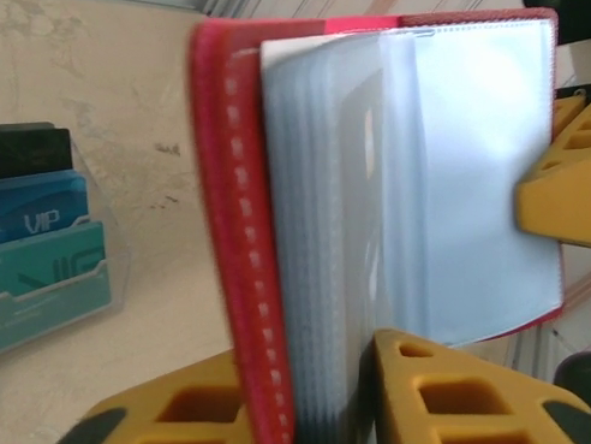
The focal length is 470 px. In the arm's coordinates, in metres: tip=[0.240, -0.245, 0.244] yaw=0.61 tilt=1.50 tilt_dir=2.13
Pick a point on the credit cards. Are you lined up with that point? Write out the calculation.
Credit cards: at (23, 255)
Where the gripper would land, going straight down: below the image
Offset right in the image ≈ -0.092 m
Offset up in the image ≈ 0.142 m
Image right, in the arm's axes = (cos(yaw), sin(yaw)) = (cos(0.61), sin(0.61)) = (0.820, 0.573)
Image up, in the arm's axes = (-sin(yaw), cos(yaw)) = (-0.573, 0.820)
Move = offset right * image right + offset up * image up = -0.092 * (0.820, 0.573) + 0.142 * (-0.573, 0.820) = (-0.157, 0.064) m
Goal = tip + move = (0.240, -0.245) + (-0.157, 0.064) = (0.083, -0.181) m
Distance to move = sqrt((-0.157)^2 + 0.064^2) = 0.170 m
Lined up (within 0.02 m)? 0.170 >= 0.02, so no
